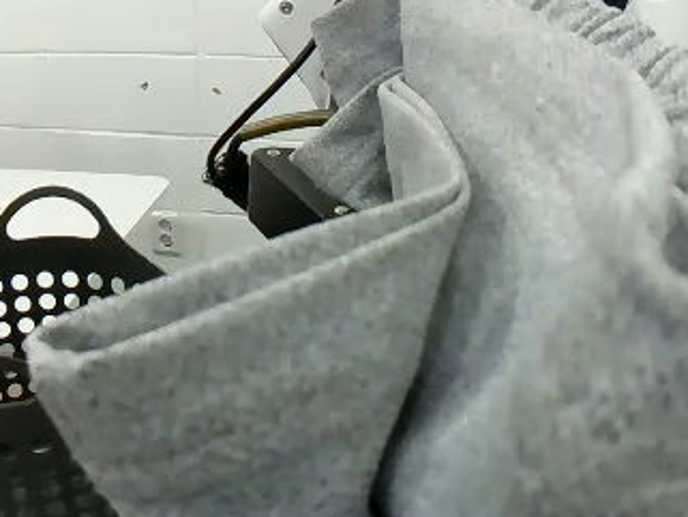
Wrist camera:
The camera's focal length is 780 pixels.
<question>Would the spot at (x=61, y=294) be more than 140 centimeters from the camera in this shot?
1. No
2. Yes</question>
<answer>1.</answer>
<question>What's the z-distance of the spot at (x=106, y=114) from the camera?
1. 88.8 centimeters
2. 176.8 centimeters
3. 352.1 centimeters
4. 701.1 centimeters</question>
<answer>2.</answer>
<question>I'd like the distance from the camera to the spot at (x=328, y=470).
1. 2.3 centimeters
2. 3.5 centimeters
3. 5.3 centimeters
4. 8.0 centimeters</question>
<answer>4.</answer>
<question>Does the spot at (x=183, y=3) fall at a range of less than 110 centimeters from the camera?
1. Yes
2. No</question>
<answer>2.</answer>
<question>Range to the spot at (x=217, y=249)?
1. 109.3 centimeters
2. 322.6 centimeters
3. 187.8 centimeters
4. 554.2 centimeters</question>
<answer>3.</answer>
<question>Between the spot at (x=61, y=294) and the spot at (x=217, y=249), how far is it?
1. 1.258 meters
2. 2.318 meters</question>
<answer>1.</answer>
